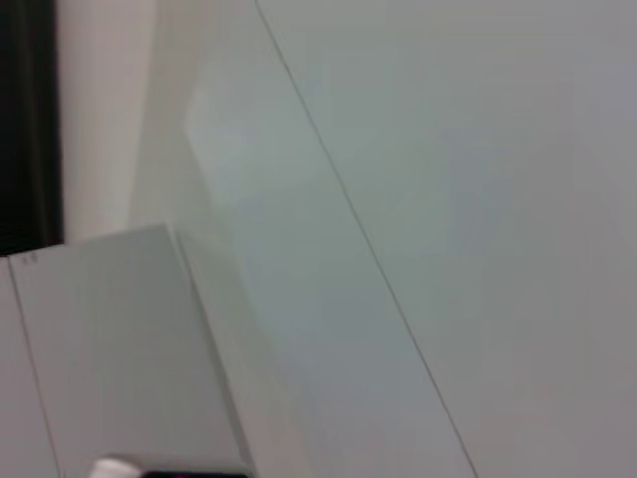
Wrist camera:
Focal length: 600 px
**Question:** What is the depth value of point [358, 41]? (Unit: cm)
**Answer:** Approximately 61.6 cm.

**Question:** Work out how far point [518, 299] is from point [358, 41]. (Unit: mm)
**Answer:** Approximately 302 mm.

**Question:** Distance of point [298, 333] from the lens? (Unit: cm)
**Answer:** Approximately 89.0 cm.

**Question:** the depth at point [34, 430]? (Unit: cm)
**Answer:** Approximately 123.8 cm.

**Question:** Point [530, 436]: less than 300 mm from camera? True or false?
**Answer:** False.

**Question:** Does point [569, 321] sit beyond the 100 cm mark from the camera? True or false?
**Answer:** False.

